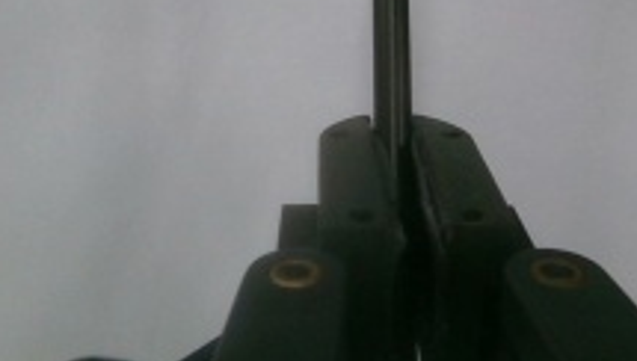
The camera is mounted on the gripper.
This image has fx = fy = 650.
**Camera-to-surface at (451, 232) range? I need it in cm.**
Roughly 7.9 centimeters

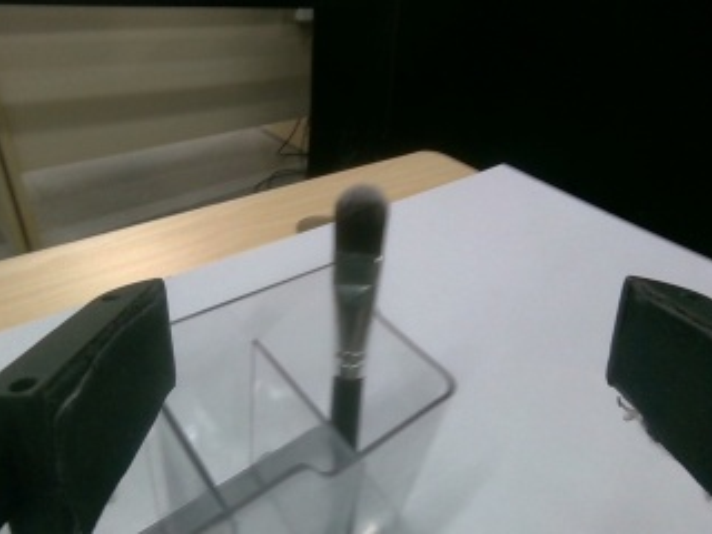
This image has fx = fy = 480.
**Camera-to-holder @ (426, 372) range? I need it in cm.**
Roughly 16.5 centimeters

